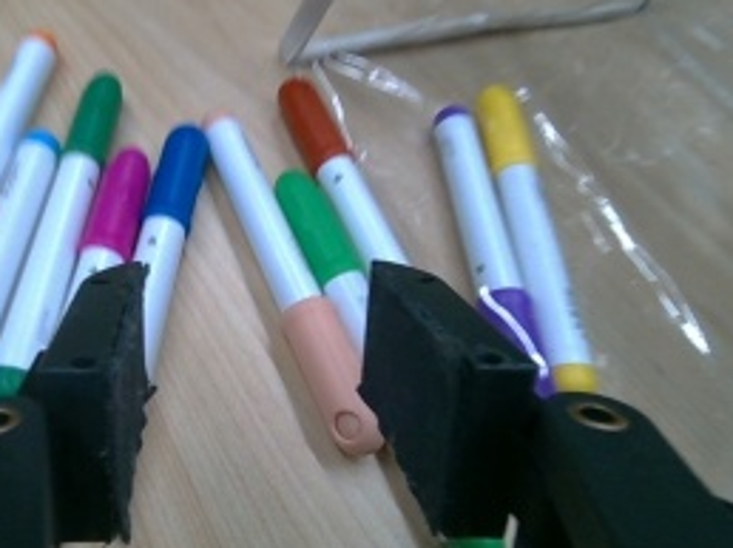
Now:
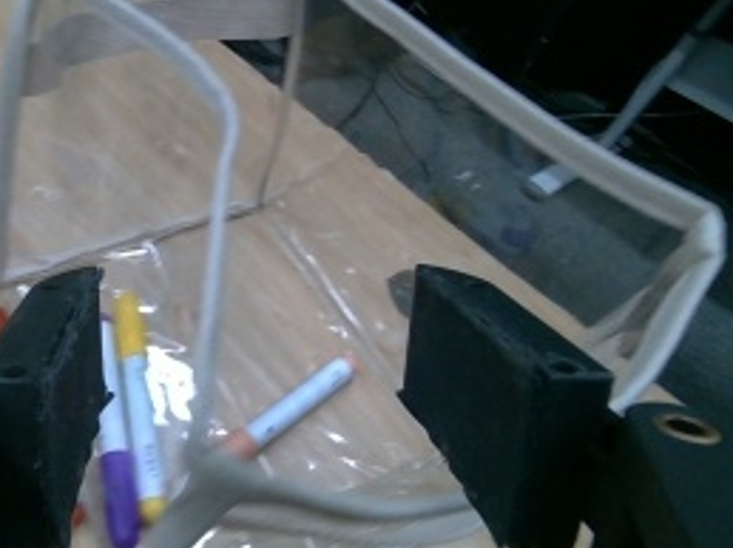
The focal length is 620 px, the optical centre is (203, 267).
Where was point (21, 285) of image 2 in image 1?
[317, 63]
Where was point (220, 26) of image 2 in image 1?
out of view
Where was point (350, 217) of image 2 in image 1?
out of view
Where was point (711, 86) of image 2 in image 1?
out of view
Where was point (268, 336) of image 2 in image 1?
[688, 174]
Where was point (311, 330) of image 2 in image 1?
out of view
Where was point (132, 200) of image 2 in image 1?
out of view
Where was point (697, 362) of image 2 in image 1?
out of view
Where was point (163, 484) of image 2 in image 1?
[587, 348]
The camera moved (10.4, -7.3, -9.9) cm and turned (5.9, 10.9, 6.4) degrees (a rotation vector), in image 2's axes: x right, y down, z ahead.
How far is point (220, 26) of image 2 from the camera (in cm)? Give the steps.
In image 1: out of view, so can't triangulate
Estimated depth: about 33.9 cm
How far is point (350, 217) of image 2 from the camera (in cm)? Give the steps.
In image 1: out of view, so can't triangulate
Estimated depth: about 47.5 cm
